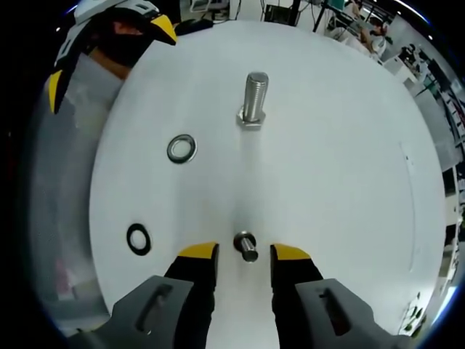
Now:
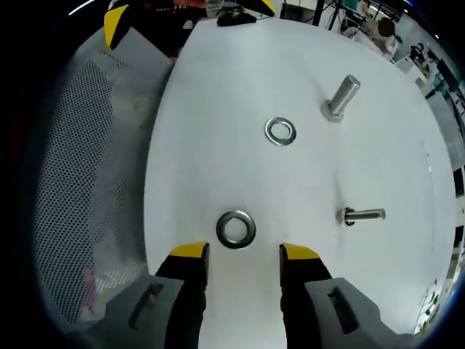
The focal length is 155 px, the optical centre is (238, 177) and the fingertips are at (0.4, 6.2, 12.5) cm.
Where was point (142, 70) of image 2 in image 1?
[93, 93]
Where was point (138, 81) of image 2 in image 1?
[93, 98]
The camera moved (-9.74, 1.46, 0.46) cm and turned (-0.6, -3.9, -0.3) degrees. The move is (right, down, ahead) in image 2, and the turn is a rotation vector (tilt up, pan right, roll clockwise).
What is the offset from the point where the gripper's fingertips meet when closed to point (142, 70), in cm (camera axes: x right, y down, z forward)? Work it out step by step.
In image 1: (93, 93)
Lens distortion: too large to triangulate
Estimated depth ≈ 15.4 cm
Right of the camera ≈ -14.3 cm
Down from the camera ≈ -15.9 cm
From the fingertips = (right, down, depth) - fingertips = (-14.3, -15.9, 15.4) - (0.4, 6.2, 12.5) = (-14.7, -22.1, 2.9) cm
If I closed now, would that point be between the fingertips? no
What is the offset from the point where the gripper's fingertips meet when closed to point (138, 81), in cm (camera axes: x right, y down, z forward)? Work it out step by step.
In image 1: (93, 98)
Lens distortion: too large to triangulate
Estimated depth ≈ 15.3 cm
Right of the camera ≈ -14.1 cm
Down from the camera ≈ -13.6 cm
From the fingertips = (right, down, depth) - fingertips = (-14.1, -13.6, 15.3) - (0.4, 6.2, 12.5) = (-14.5, -19.8, 2.8) cm
If I closed now, would that point be between the fingertips? no
